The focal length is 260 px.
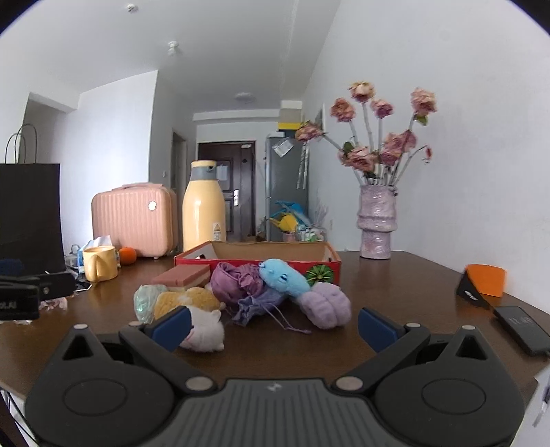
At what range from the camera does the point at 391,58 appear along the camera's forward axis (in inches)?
33.14

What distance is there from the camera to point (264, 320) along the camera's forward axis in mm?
387

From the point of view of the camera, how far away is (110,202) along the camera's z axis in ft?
2.340

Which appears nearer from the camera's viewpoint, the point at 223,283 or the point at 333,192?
the point at 223,283

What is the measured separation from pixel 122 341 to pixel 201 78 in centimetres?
382.1

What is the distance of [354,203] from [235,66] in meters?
2.494

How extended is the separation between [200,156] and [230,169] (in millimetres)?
693

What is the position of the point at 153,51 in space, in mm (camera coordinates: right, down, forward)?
(-1376, -2213, 1973)

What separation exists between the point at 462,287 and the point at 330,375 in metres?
0.392

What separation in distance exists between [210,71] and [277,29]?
4.090ft

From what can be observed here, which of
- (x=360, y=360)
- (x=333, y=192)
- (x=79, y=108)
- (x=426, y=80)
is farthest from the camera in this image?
(x=79, y=108)

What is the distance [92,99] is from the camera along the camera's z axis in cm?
240.8

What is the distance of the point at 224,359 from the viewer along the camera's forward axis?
280 mm

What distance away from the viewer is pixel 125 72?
2277mm

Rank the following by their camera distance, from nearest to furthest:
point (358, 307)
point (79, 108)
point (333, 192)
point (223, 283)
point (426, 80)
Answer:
point (223, 283) < point (358, 307) < point (426, 80) < point (333, 192) < point (79, 108)

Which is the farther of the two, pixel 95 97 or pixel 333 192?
pixel 95 97

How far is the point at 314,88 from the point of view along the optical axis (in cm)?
261.7

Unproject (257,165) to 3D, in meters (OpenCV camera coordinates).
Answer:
(-0.370, -1.650, 4.916)

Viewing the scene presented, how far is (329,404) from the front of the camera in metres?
0.048

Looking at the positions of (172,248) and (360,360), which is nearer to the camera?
(360,360)

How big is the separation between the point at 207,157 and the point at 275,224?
2662mm

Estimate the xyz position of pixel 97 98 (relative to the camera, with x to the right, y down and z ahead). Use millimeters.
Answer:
(-2476, -2067, 2411)

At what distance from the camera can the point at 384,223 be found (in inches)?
29.76
